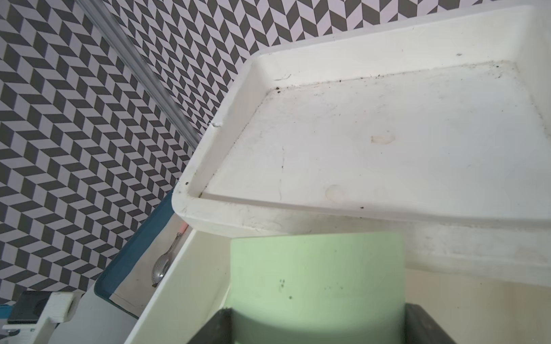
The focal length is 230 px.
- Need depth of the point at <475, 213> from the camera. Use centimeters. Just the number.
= 11
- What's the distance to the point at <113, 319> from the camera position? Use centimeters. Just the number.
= 44
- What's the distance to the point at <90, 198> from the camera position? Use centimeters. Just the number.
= 57
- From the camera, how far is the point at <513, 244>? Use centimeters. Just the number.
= 9
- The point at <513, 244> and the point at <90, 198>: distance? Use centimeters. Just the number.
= 71
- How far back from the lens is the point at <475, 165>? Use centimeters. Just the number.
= 13
